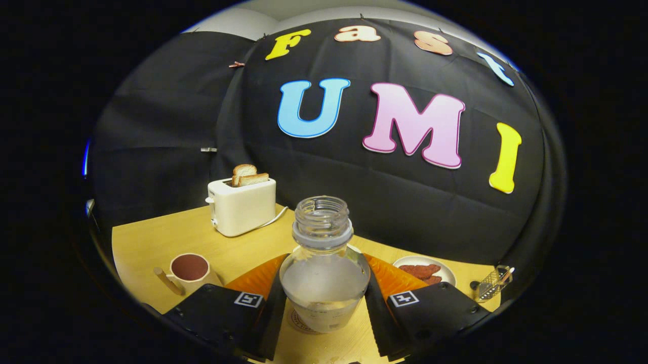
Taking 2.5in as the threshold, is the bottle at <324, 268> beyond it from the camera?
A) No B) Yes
B

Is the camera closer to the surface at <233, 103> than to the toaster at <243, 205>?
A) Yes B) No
B

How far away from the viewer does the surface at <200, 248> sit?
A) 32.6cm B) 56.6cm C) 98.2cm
A

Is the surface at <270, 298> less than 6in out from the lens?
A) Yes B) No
A

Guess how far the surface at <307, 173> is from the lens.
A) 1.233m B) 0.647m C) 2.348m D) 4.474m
B

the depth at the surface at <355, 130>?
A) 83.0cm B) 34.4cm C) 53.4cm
C

